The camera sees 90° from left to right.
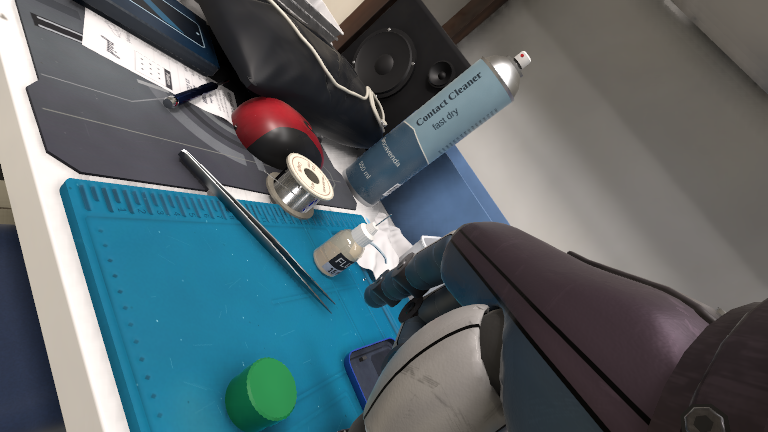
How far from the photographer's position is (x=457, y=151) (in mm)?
657

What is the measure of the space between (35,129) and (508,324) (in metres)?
0.233

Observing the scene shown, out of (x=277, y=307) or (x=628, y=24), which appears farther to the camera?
(x=628, y=24)

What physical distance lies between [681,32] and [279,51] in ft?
2.266

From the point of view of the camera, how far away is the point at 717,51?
0.630m

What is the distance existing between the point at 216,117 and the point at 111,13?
0.308ft

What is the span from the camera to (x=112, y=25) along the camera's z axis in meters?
0.277

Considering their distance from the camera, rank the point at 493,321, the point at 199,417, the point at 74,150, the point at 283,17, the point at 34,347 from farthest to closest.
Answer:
the point at 34,347 > the point at 283,17 > the point at 74,150 > the point at 199,417 > the point at 493,321

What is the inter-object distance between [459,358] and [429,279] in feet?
0.211

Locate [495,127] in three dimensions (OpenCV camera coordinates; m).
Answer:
(0.225, -0.179, 0.778)

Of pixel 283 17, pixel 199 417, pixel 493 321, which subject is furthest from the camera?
pixel 283 17

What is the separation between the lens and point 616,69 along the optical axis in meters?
0.691

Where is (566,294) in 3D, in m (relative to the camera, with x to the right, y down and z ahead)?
(0.031, 0.013, 0.065)

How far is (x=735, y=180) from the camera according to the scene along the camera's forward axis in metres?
0.610

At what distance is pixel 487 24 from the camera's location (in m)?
0.798

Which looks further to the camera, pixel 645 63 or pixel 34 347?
pixel 645 63

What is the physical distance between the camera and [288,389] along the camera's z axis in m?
0.188

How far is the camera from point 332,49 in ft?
1.504

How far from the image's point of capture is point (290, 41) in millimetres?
367

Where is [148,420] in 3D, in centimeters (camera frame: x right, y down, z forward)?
(-9.2, 8.0, 15.0)

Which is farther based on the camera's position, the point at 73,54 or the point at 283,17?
the point at 283,17

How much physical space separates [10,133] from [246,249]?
128mm

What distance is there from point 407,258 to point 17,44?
0.240m
